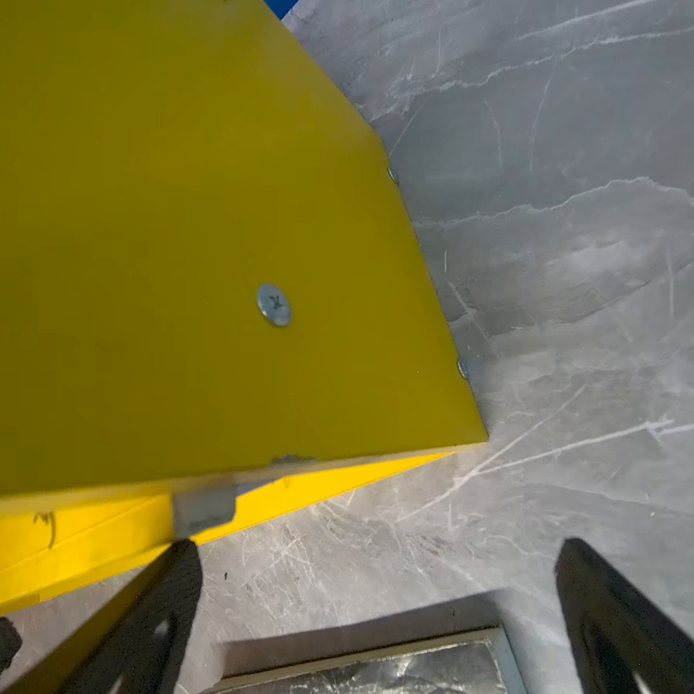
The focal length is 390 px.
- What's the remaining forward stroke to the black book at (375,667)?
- 4.1 cm
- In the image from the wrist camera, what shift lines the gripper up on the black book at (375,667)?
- right: 0.1 cm; down: 13.5 cm
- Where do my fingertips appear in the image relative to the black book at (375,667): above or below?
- above
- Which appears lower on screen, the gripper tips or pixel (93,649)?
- pixel (93,649)
